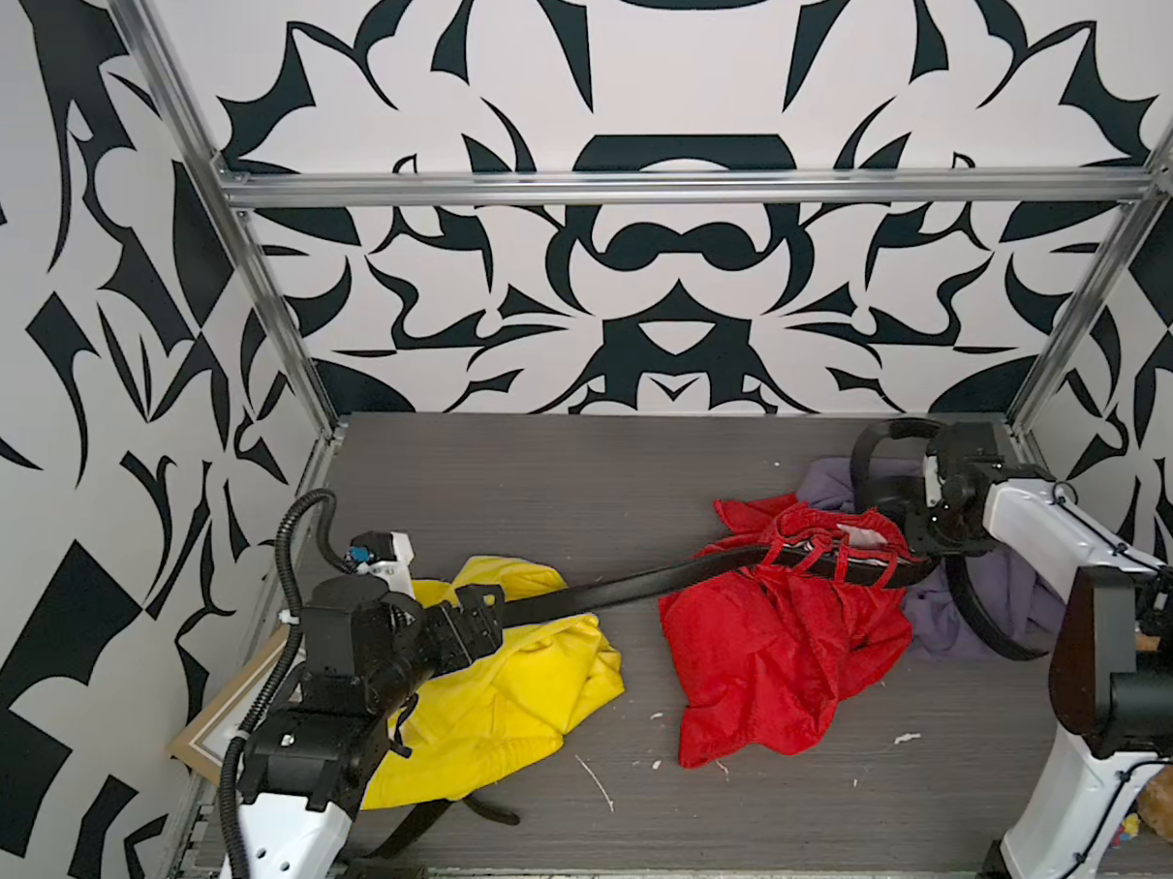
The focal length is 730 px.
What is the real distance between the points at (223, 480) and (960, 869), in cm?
102.4
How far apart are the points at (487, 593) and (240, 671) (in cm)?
45.3
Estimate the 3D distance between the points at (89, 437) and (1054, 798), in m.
0.960
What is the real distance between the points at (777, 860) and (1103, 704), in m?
0.421
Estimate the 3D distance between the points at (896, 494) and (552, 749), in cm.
52.4
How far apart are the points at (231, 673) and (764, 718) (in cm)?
67.5
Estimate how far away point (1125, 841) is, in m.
0.803
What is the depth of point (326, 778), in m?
0.494
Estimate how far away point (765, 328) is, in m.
1.139
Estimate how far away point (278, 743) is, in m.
0.509
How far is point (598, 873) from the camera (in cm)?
81.3
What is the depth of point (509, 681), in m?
0.833
